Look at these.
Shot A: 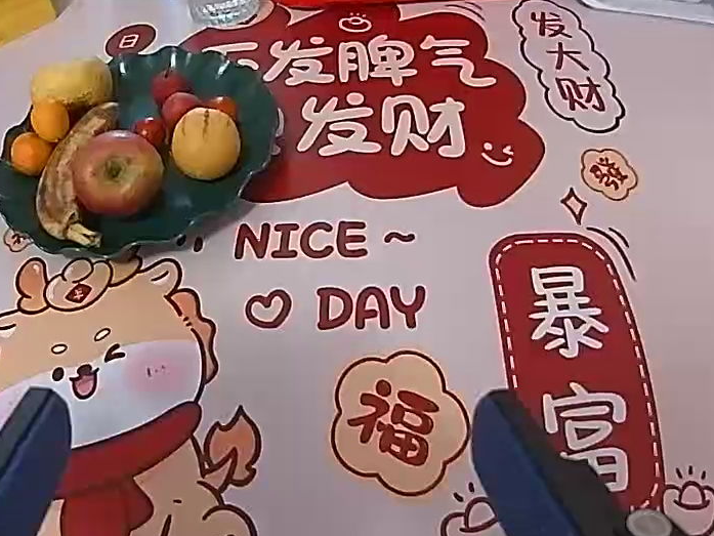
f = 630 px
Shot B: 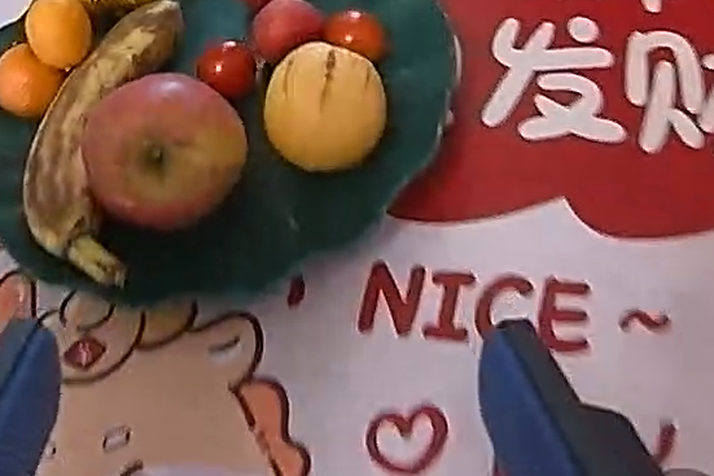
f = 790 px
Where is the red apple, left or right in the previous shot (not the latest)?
left
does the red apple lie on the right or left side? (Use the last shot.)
left
